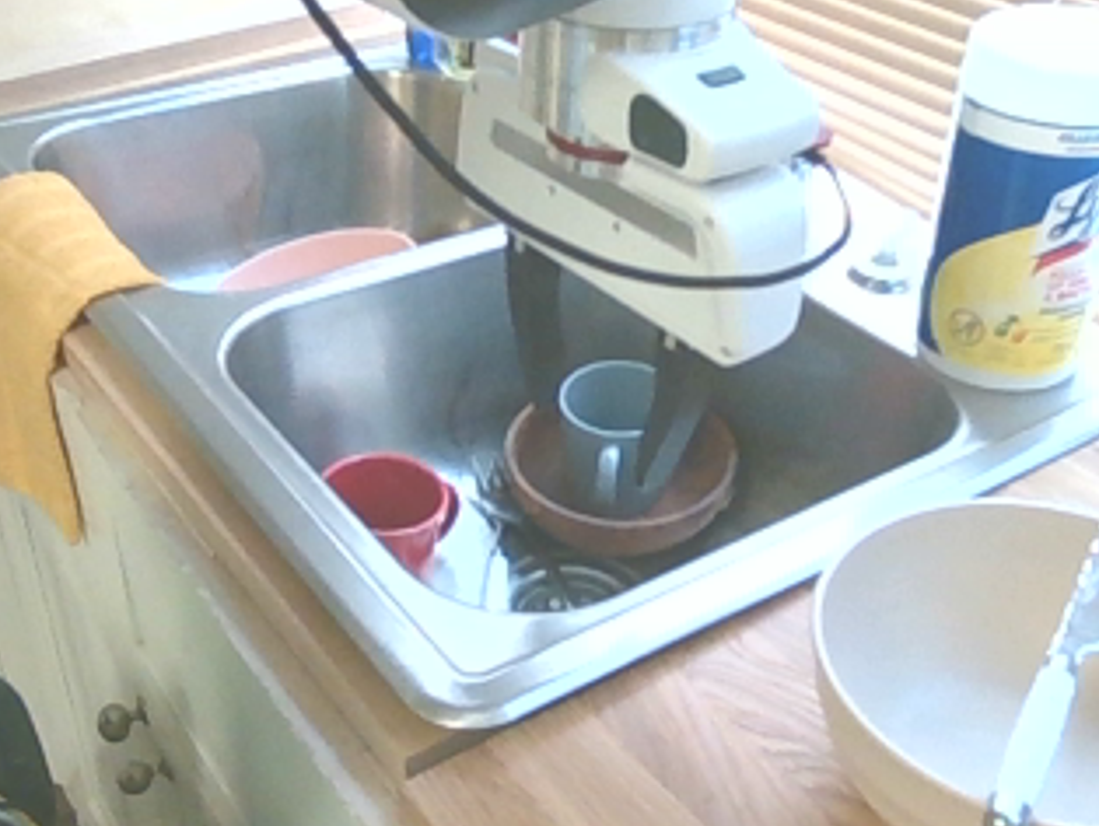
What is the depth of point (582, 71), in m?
0.536
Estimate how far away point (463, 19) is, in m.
0.464
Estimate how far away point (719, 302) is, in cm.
55.2
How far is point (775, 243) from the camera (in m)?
0.536
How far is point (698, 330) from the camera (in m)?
0.570
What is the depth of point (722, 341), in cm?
55.9
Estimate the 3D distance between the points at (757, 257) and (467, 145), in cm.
18.7
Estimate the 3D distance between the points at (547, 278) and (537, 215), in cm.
4.1
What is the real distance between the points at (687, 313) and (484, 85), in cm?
15.3
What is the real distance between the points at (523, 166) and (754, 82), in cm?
13.2
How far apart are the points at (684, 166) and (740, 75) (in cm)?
4.6
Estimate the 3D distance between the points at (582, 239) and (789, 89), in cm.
11.8
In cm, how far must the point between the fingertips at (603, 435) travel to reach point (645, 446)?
4.9
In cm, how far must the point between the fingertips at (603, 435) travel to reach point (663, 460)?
5.2
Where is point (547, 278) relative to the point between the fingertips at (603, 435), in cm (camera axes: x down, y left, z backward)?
-7.6, 2.9, 2.0
